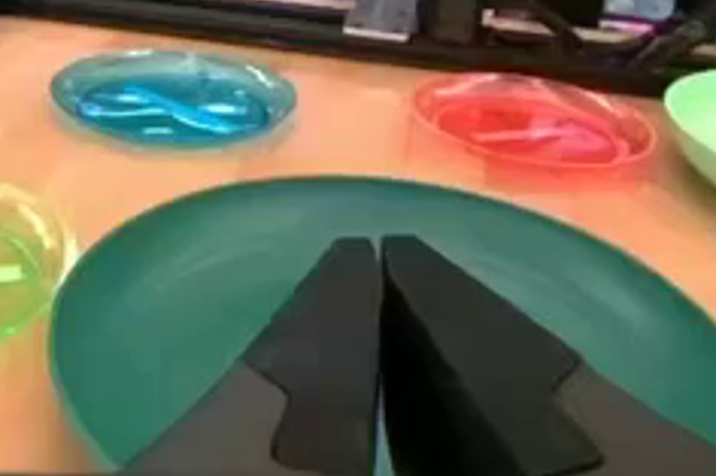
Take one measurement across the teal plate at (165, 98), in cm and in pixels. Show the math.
Physical span ≈ 15.6 cm
Opposite edges: (52, 91), (291, 108)
Span in pixels = √((291 − 52)² + (108 − 91)²) = 240 px
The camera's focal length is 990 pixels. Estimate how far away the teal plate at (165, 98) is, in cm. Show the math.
Distance = focal length × physical span / span in pixels = 990 × 15.6 / 240 = 64.3 cm
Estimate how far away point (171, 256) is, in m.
0.427
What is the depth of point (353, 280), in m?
0.092
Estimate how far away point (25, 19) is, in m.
0.791
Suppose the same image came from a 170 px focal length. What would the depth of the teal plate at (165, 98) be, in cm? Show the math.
Distance = focal length × physical span / span in pixels = 170 × 15.6 / 240 = 11.1 cm
